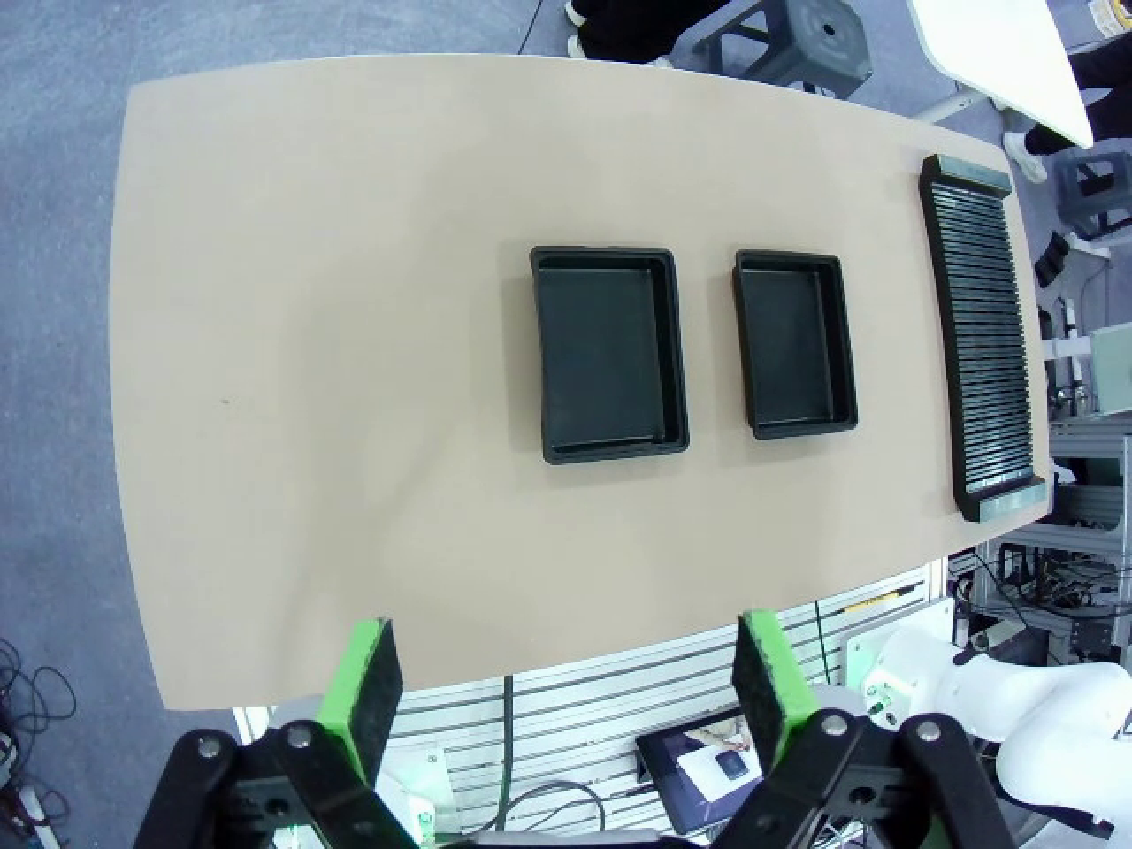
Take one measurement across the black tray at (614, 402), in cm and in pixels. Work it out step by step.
True size ≈ 12.8 cm
Opposite edges: (542, 356), (680, 347)
Size in the image = √((680 - 542)² + (356 - 347)²) = 138 px
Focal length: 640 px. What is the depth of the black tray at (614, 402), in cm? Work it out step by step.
Distance = focal length · true size / size in the image = 640 · 12.8 / 138 = 59.4 cm
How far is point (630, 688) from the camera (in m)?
0.75
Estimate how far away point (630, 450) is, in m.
0.57
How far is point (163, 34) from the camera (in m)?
1.15
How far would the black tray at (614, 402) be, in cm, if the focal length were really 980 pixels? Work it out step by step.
Distance = focal length · true size / size in the image = 980 · 12.8 / 138 = 90.9 cm
